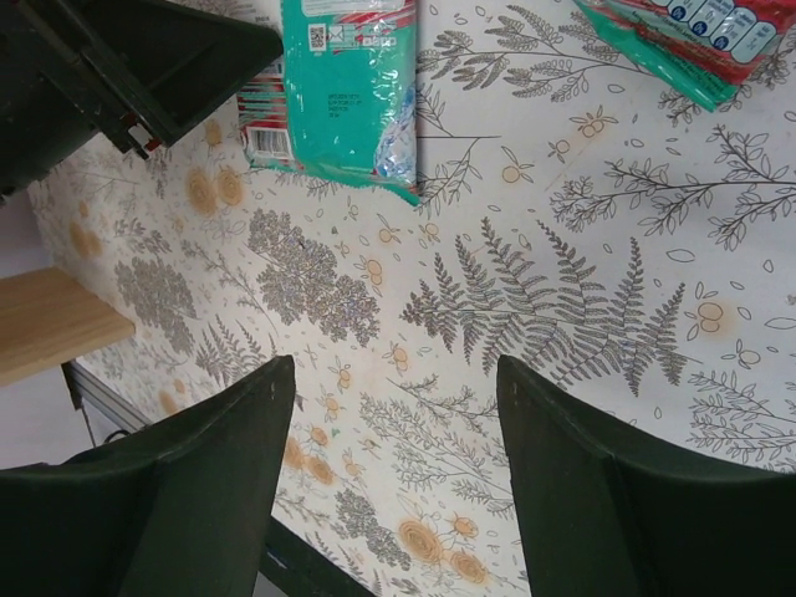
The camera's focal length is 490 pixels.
the teal bag at [330, 112] offset left or right	Left by 35 mm.
the teal bag at [330, 112] depth from viewpoint	256 mm.
